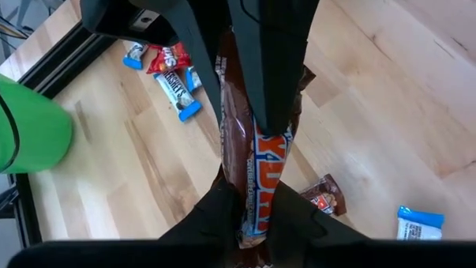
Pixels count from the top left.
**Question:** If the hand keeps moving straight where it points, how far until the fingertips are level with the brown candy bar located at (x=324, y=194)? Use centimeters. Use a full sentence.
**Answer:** Ignoring sideways offset, the brown candy bar located at (x=324, y=194) is ahead of the fingertips along the approach axis by 12.2 centimeters.

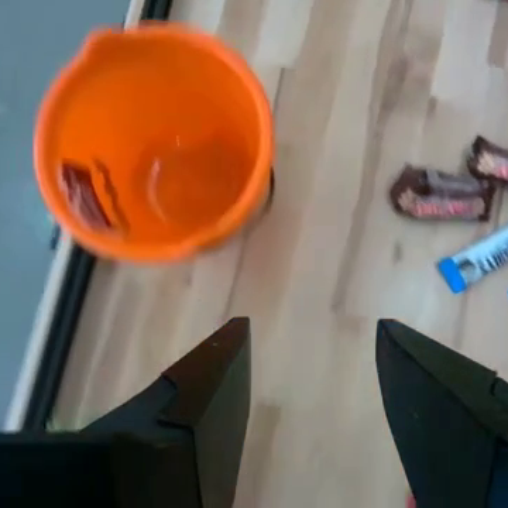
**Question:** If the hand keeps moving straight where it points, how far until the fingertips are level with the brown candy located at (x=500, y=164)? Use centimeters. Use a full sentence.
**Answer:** Ignoring sideways offset, the brown candy located at (x=500, y=164) is ahead of the fingertips along the approach axis by 31.6 centimeters.

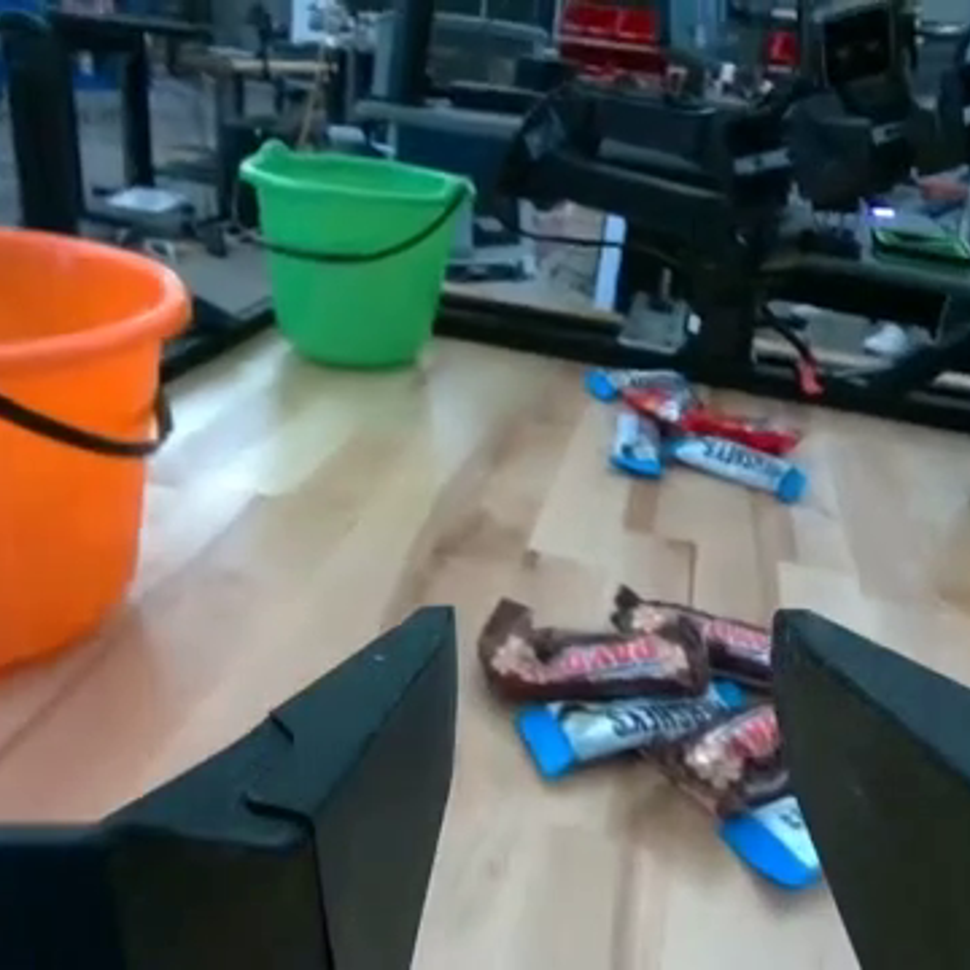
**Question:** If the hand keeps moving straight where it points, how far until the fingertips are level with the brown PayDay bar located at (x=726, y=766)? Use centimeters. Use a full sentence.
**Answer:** Ignoring sideways offset, the brown PayDay bar located at (x=726, y=766) is ahead of the fingertips along the approach axis by 15.5 centimeters.

